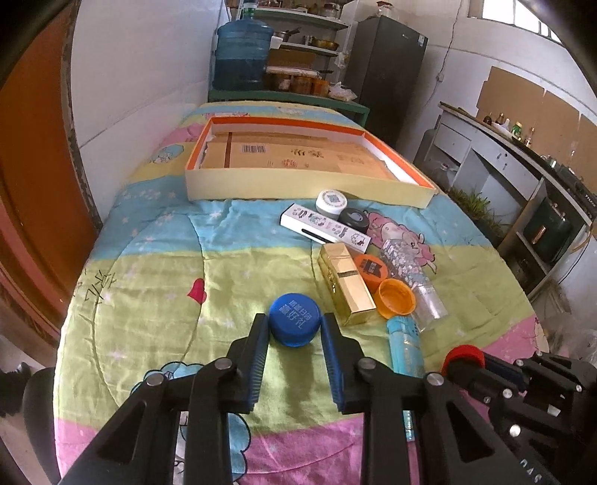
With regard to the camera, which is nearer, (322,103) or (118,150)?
(118,150)

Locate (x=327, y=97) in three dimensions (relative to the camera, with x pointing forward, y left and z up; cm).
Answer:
(96.9, -16.4, 84.5)

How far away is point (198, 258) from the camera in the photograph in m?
0.157

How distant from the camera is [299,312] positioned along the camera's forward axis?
0.120 m

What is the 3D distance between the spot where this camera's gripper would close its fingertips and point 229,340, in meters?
0.040

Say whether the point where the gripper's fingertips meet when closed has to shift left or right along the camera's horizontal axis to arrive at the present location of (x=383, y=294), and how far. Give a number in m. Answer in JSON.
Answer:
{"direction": "right", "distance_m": 0.062}

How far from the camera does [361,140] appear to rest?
405 millimetres

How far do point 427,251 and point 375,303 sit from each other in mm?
108

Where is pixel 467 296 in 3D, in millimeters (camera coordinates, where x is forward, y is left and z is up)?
(177, -168, -35)

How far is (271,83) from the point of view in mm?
886

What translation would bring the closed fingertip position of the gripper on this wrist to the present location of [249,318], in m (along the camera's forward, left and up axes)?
(0.003, 0.027, 0.000)

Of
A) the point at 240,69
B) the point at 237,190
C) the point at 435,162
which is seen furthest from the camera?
the point at 435,162

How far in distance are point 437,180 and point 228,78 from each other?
1488 mm

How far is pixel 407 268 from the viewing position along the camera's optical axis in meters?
0.162

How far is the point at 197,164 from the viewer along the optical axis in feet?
0.757

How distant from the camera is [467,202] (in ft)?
3.598

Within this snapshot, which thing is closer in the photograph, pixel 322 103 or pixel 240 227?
pixel 240 227

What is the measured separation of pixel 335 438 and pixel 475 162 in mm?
1605

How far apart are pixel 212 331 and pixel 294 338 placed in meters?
0.048

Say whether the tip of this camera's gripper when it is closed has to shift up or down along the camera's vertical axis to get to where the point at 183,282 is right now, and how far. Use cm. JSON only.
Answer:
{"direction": "up", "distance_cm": 2.0}

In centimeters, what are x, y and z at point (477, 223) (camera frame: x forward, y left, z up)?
(102.1, -107.0, 21.5)

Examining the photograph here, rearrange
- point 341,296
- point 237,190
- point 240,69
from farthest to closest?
point 240,69 → point 237,190 → point 341,296

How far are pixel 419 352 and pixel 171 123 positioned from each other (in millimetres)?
542

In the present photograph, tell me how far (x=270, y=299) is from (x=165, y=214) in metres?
0.130

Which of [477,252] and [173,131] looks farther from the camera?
[173,131]

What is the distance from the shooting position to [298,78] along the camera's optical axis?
882 mm

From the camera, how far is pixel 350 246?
180 mm
